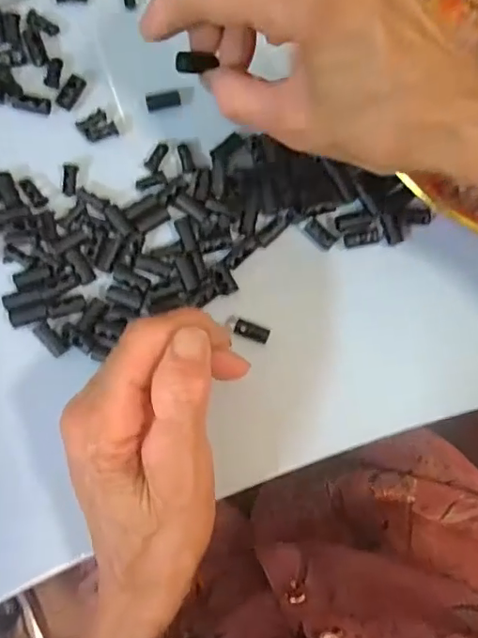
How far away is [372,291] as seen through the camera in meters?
0.289

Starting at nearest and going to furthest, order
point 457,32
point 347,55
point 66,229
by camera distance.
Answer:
point 347,55 → point 66,229 → point 457,32

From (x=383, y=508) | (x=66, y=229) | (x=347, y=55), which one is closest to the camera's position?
(x=347, y=55)

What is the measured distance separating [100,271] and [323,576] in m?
0.217

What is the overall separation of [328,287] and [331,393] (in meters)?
0.056

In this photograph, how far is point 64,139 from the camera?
0.283m

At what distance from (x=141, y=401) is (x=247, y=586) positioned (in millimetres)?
213

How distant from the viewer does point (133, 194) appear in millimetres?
282

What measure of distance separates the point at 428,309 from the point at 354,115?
0.443 ft

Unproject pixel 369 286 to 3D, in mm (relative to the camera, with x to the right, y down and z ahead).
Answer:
(71, -18, 288)

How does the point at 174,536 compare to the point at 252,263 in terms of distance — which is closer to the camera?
the point at 174,536

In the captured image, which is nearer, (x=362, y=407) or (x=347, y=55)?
(x=347, y=55)

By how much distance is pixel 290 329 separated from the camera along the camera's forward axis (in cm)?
27.9

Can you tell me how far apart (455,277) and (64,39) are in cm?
24.6

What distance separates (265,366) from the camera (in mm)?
276

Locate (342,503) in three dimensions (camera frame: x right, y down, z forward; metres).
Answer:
(0.080, 0.142, 0.409)

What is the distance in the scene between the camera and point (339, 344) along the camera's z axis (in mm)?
283

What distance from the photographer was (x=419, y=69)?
0.186 meters

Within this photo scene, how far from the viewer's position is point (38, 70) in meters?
0.284

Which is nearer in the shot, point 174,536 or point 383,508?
point 174,536

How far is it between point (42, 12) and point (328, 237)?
0.191 meters

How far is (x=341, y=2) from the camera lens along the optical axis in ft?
0.572

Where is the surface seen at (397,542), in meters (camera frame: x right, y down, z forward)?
(0.115, 0.162, 0.381)
